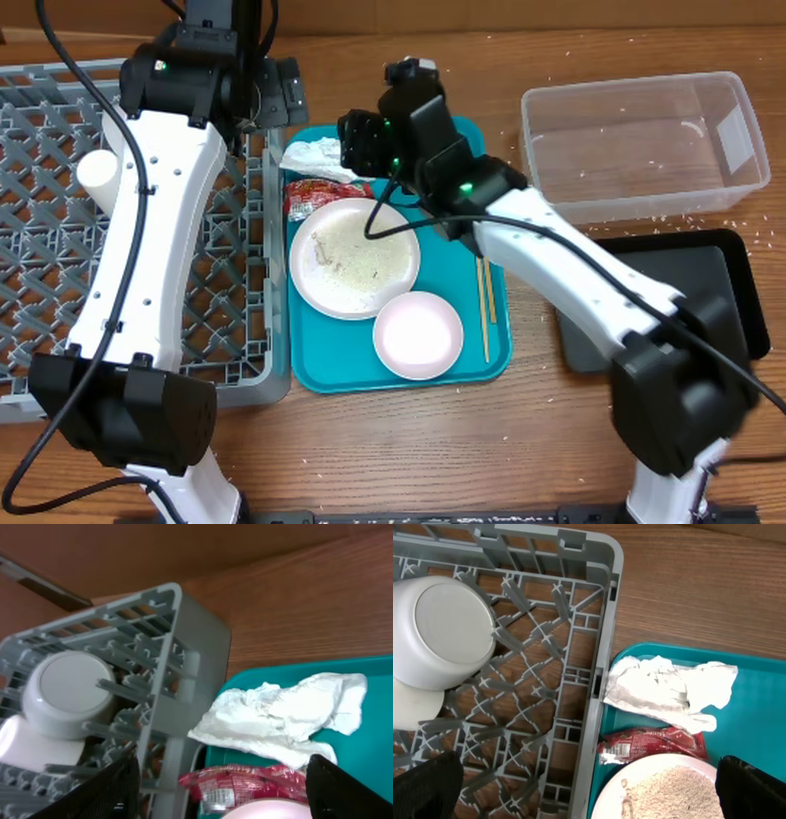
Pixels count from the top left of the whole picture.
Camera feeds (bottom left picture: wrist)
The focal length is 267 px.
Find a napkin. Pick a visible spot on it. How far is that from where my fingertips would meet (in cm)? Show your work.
Where the fingertips would meet: at (221, 767), depth ≈ 9.5 cm
Napkin: at (291, 717), depth ≈ 24.8 cm
Ahead = object depth - fingertip depth = 24.8 - 9.5 = 15.3 cm
Right of the fingertips ≈ 6.5 cm
Down from the fingertips ≈ 0.9 cm
Straight-line distance = √(ahead² + right² + down²) = √(15.3² + 6.5² + 0.9²) = 16.6 cm
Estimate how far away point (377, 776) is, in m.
0.220
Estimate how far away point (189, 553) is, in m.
0.412
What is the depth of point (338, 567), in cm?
32.3
